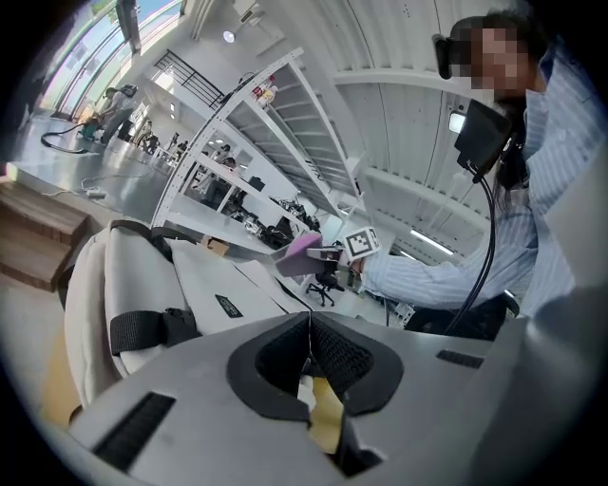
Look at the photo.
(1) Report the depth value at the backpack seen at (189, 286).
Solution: Approximately 157 millimetres.
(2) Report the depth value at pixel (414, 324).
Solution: Approximately 329 millimetres.
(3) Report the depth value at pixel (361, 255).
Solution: Approximately 327 millimetres.
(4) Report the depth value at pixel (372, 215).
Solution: Approximately 4451 millimetres.
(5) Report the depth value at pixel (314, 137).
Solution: Approximately 1323 millimetres.
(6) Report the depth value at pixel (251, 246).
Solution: Approximately 1168 millimetres.
